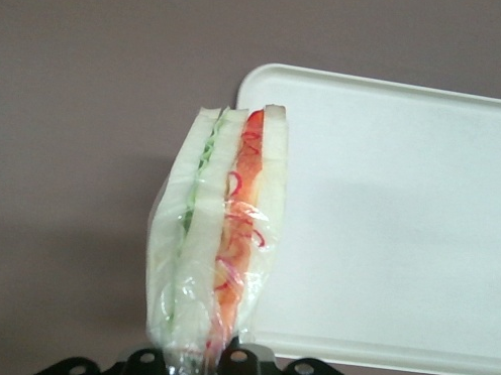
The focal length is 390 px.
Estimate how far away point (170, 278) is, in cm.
13.1
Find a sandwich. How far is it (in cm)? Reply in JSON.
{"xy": [219, 246], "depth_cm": 13.9}
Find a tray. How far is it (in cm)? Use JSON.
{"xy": [414, 226], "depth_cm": 37.2}
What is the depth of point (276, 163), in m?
0.17
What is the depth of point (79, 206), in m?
0.36
